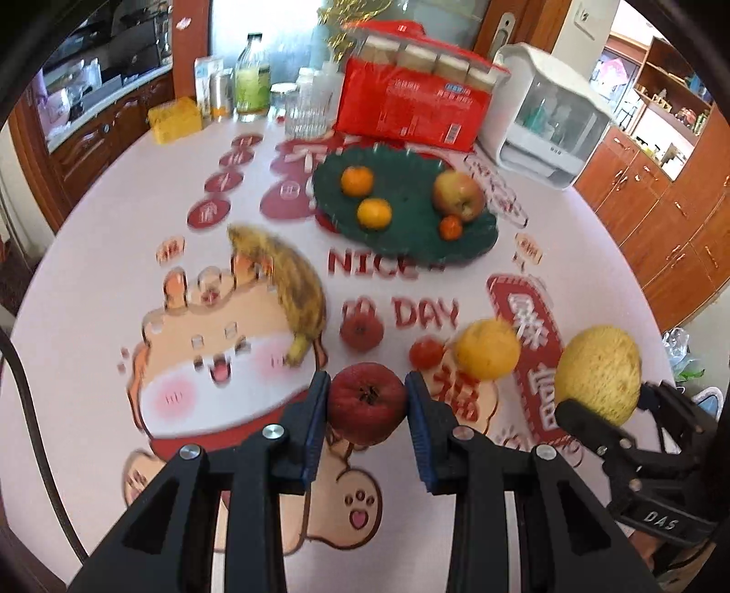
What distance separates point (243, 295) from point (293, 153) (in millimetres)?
273

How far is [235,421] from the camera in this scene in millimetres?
182

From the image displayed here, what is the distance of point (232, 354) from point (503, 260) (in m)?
0.329

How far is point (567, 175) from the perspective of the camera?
0.480m

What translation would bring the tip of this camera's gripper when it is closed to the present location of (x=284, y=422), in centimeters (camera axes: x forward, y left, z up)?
(-4.5, 2.6, -0.3)

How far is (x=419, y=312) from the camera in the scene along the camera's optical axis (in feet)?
0.862

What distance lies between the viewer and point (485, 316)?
276 millimetres

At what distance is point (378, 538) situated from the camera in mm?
153

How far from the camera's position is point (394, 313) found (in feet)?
0.845

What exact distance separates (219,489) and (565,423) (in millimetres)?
165

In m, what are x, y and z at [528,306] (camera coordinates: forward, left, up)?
(0.297, -0.199, 0.003)

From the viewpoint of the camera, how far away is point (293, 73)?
0.430 metres

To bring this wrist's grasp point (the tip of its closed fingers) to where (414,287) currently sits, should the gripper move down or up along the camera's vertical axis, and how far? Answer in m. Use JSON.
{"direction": "up", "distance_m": 0.056}

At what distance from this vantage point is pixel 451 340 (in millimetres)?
253

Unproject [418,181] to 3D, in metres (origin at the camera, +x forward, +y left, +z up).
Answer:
(0.372, -0.080, 0.185)

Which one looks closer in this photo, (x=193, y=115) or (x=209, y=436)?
(x=209, y=436)

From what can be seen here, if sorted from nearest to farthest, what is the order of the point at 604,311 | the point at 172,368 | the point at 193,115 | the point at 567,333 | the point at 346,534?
the point at 346,534 < the point at 172,368 < the point at 567,333 < the point at 604,311 < the point at 193,115

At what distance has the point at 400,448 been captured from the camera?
0.637 feet

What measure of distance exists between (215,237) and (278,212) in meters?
0.079

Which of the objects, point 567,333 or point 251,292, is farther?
point 567,333

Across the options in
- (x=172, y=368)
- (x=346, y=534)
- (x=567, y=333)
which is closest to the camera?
(x=346, y=534)

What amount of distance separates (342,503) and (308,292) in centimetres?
16.3

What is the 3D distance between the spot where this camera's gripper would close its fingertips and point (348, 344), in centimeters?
8.4

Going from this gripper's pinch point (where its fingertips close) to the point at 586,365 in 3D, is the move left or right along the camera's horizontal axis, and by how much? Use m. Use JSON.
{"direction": "right", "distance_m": 0.124}

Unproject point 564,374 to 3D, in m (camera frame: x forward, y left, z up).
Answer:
(0.128, -0.115, -0.037)

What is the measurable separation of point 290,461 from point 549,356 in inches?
11.93

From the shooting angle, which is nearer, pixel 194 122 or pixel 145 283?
pixel 145 283
